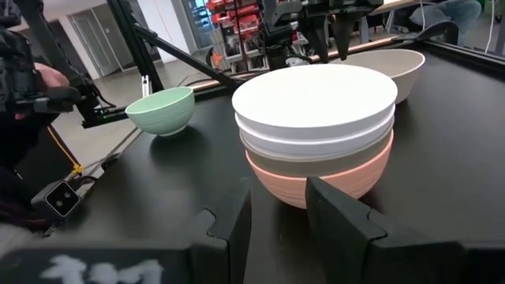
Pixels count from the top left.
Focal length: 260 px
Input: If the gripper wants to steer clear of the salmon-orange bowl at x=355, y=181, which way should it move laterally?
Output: Left
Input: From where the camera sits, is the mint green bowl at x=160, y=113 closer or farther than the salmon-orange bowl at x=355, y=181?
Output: Farther
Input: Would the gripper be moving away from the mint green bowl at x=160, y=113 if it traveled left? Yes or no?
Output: No
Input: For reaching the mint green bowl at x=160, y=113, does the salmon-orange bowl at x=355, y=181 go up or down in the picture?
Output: Up
